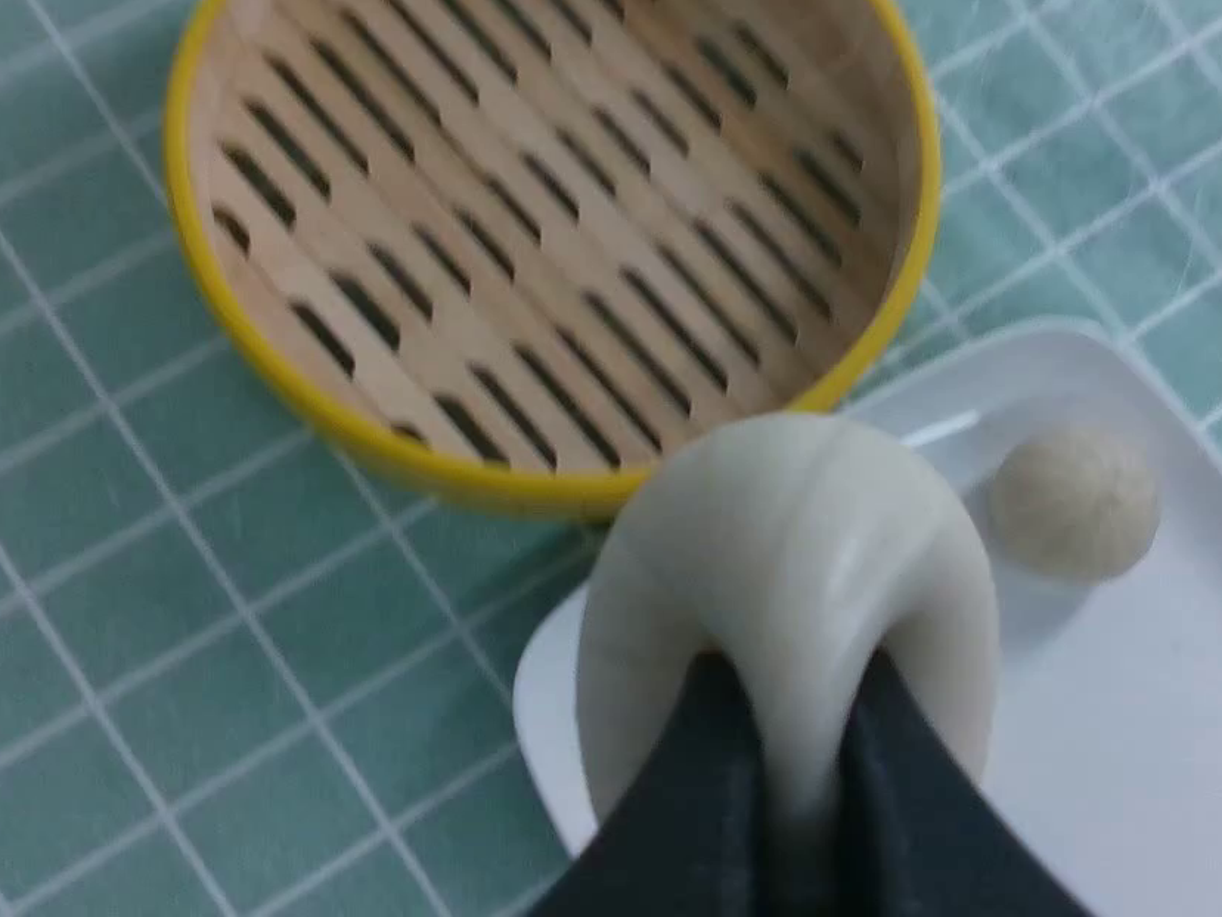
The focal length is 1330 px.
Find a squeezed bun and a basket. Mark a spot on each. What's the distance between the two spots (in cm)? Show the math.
Squeezed bun: pixel (790, 548), depth ≈ 10.7 cm
Basket: pixel (546, 149), depth ≈ 42.4 cm
Offset across the image ≈ 11.2 cm
Depth offset = 42.4 - 10.7 = 31.7 cm
Distance = sqrt(offset across the image^2 + depth offset^2) = sqrt(11.2^2 + 31.7^2) = 33.6 cm
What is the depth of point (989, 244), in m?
0.47
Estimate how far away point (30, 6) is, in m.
0.44
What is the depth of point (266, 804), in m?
0.39
